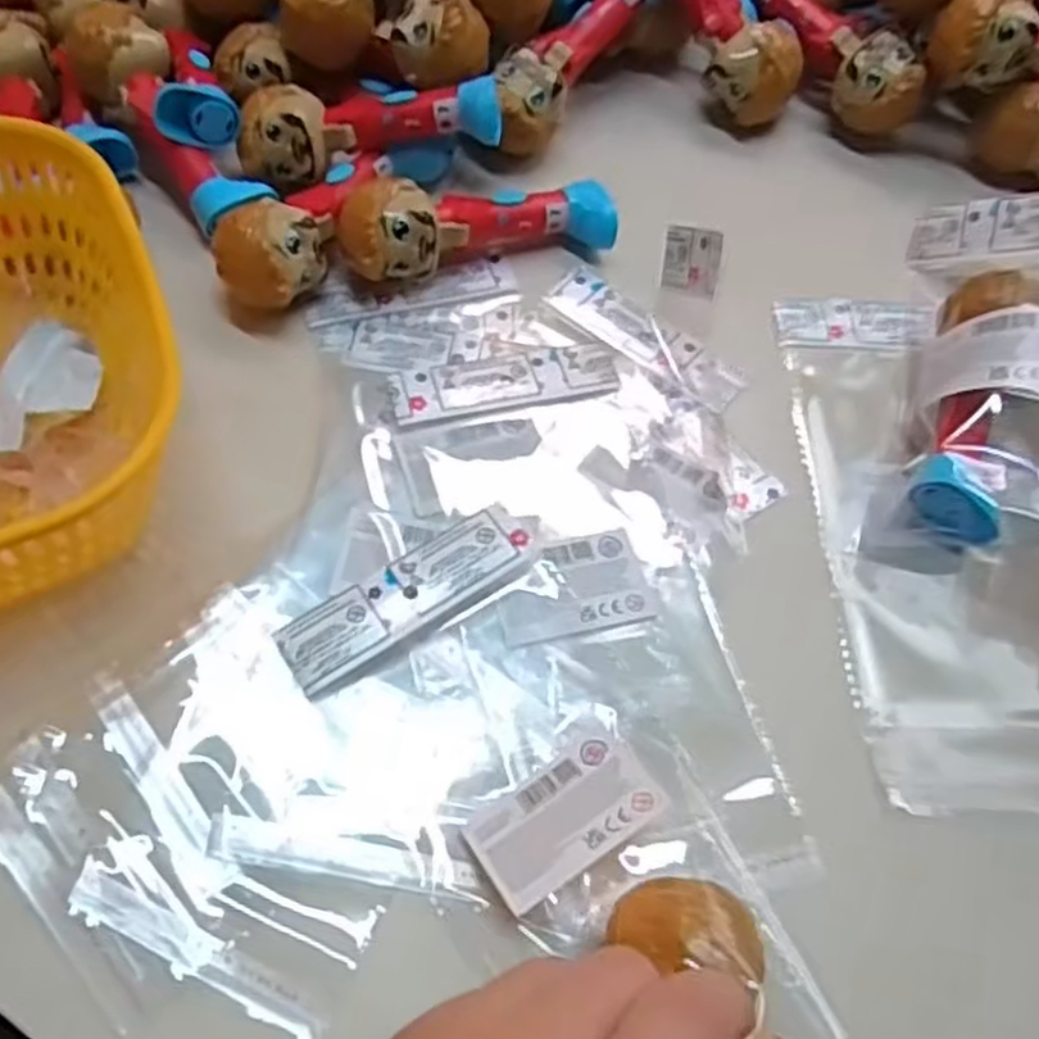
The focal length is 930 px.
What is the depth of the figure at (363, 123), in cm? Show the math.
Edges: (236, 141), (501, 129)
Real size ≈ 12.5 cm
Apparent size = √((501 − 236)² + (141 − 129)²) = 265 px
Depth = focal length × real size ÷ apparent size = 930 × 12.5 ÷ 265 = 43.9 cm
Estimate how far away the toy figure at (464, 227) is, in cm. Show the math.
Edges: (335, 231), (618, 231)
Real size ≈ 12.9 cm
Apparent size = 618 − 335 = 283 px
Depth = focal length × real size ÷ apparent size = 930 × 12.9 ÷ 283 = 42.4 cm
